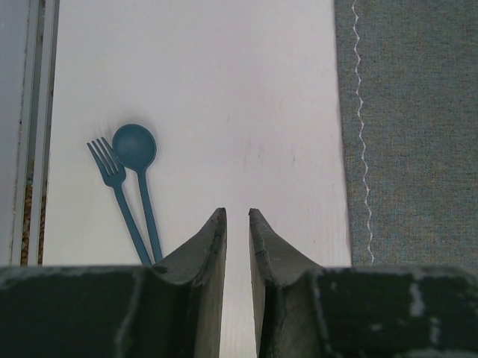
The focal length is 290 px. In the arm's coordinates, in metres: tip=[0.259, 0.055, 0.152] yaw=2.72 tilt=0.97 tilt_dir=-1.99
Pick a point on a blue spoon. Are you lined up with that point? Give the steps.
Blue spoon: at (133, 142)
Where the gripper would land if lowered straight down: (240, 211)
Gap right in the picture ≈ -0.101 m
Gap up in the picture ≈ 0.067 m
Picture right, in the arm's axes = (cos(yaw), sin(yaw)) = (cos(2.72), sin(2.72)) = (-0.912, 0.409)
Picture up, in the arm's axes = (-sin(yaw), cos(yaw)) = (-0.409, -0.912)
Move = gap right × picture right + gap up × picture up = -0.101 × (-0.912, 0.409) + 0.067 × (-0.409, -0.912) = (0.065, -0.102) m
Goal = tip + move = (0.259, 0.055) + (0.065, -0.102) = (0.324, -0.047) m
Distance to move = √(0.065² + (-0.102)²) = 0.121 m
Lined up (within 0.02 m)? 0.121 ≥ 0.02, so no
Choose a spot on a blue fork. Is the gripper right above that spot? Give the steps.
Blue fork: at (112, 169)
Where the gripper would land if lowered straight down: (240, 211)
Gap right in the picture ≈ -0.127 m
Gap up in the picture ≈ 0.043 m
Picture right, in the arm's axes = (cos(yaw), sin(yaw)) = (cos(2.72), sin(2.72)) = (-0.912, 0.409)
Picture up, in the arm's axes = (-sin(yaw), cos(yaw)) = (-0.409, -0.912)
Move = gap right × picture right + gap up × picture up = -0.127 × (-0.912, 0.409) + 0.043 × (-0.409, -0.912) = (0.098, -0.091) m
Goal = tip + move = (0.259, 0.055) + (0.098, -0.091) = (0.357, -0.036) m
Distance to move = √(0.098² + (-0.091)²) = 0.134 m
Lined up (within 0.02 m)? 0.134 ≥ 0.02, so no
